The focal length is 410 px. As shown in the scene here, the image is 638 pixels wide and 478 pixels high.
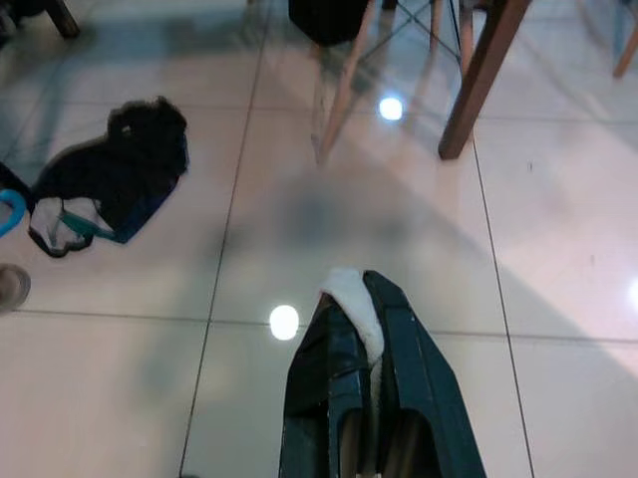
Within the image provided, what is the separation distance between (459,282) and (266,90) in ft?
2.238

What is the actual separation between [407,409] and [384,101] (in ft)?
3.454

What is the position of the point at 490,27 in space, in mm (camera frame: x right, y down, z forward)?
(290, -341, 670)

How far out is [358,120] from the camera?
1004mm

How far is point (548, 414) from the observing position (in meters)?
0.674

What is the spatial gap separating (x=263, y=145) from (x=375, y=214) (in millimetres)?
319

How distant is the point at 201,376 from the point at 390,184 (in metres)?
0.554

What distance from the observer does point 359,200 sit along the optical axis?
886 millimetres

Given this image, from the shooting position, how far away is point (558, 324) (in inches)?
29.69

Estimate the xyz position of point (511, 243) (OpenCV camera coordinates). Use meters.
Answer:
(0.405, 0.025, 0.836)

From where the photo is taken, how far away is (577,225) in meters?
0.851

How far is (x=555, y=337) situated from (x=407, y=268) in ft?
0.977

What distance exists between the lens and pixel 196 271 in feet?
2.681

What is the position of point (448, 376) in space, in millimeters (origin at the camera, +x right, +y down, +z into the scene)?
(23, 26, 71)

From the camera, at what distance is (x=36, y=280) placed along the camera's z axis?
807mm

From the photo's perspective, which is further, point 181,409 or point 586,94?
point 586,94

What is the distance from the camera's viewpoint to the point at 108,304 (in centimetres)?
78.7

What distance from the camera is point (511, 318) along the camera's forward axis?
763 mm

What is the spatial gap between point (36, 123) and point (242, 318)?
0.738 metres
